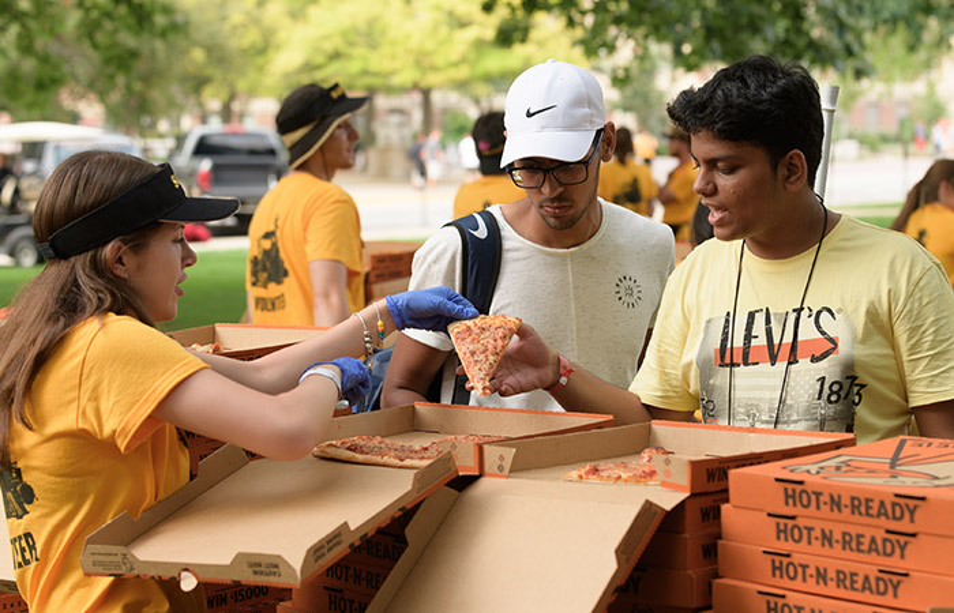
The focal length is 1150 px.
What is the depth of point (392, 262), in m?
6.664
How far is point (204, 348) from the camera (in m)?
4.465
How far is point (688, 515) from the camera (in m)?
2.535
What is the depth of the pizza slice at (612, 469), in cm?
279.4
